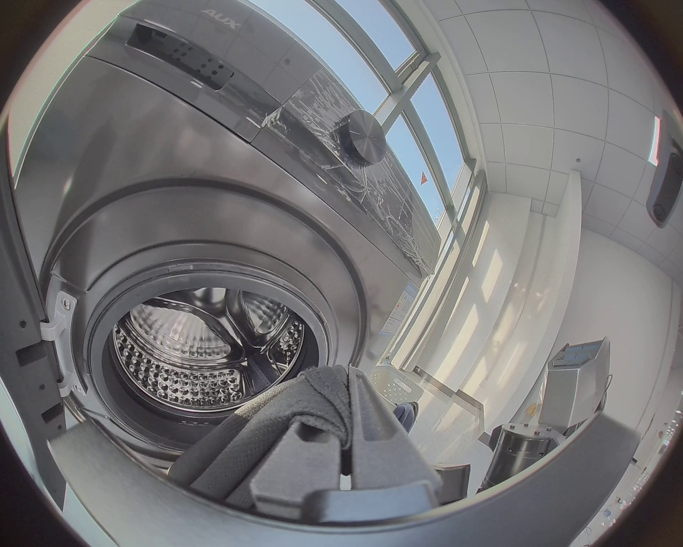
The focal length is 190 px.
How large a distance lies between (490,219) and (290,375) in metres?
3.042

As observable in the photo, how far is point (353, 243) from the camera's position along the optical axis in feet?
0.705

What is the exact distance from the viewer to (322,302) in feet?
0.763

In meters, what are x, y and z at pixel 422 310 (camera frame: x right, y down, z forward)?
(0.951, 0.436, 2.036)

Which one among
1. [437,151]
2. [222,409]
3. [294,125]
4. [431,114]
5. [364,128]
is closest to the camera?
[294,125]

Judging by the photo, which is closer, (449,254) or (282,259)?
(282,259)

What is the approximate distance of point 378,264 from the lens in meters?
0.255

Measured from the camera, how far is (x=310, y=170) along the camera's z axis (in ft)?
0.503

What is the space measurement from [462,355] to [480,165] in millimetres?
2543

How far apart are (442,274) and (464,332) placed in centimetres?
78.1

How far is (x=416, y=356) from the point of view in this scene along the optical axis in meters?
2.060

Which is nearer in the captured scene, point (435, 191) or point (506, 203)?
point (435, 191)

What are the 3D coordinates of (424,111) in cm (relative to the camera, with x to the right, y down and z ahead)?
(73.0, -140.9, 120.7)

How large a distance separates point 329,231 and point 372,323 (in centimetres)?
18.1

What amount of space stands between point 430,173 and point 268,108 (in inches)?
75.49

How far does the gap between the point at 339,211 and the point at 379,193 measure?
5.7cm

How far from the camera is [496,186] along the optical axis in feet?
6.829

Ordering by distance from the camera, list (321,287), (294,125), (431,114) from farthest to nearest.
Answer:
1. (431,114)
2. (321,287)
3. (294,125)

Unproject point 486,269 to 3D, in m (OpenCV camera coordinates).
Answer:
(1.882, -0.044, 2.025)

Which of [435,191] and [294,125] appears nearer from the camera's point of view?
[294,125]

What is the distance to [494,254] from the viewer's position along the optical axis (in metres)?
2.007

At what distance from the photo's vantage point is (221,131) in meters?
0.101

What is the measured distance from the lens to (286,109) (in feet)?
0.373
